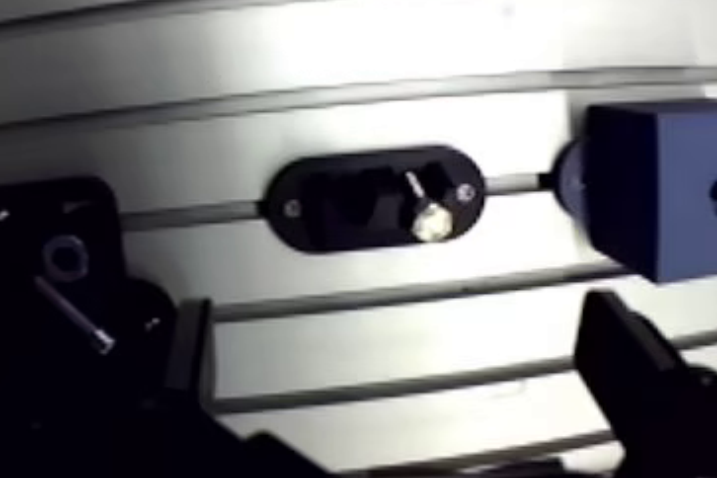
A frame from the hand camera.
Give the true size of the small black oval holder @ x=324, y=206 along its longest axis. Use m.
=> 0.108 m
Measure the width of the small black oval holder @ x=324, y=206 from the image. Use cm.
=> 4.5 cm
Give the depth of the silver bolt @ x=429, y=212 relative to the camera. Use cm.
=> 30.7 cm
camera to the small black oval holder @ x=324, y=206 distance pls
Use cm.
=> 34.0 cm
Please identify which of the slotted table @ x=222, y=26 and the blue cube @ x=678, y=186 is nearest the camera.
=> the blue cube
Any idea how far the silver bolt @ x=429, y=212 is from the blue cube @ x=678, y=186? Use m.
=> 0.110 m
